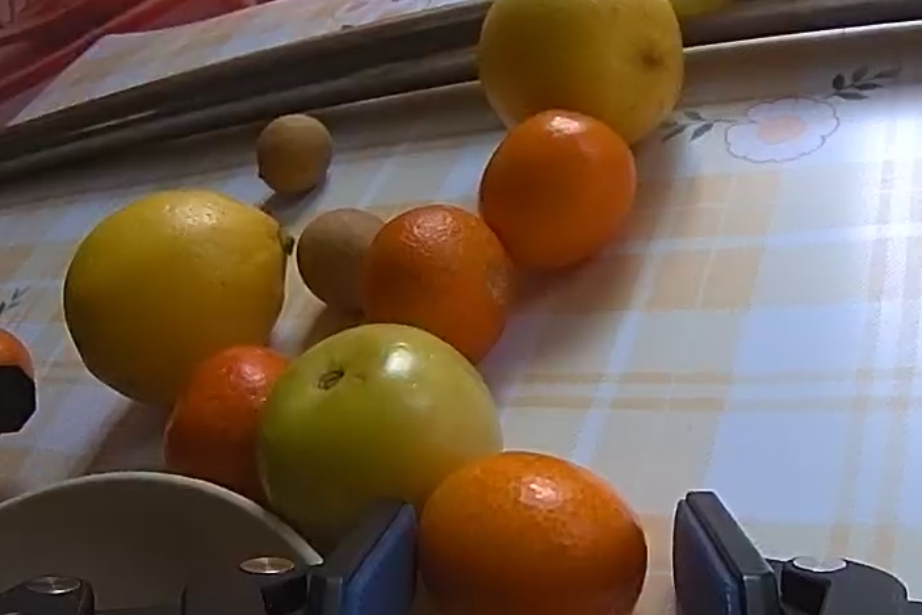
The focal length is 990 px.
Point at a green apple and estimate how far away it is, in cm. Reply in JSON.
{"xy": [380, 409], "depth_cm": 17.2}
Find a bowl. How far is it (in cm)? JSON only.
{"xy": [131, 534], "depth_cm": 19.7}
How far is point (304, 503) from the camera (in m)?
0.17
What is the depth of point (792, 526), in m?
0.17
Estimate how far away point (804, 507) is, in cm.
17.0
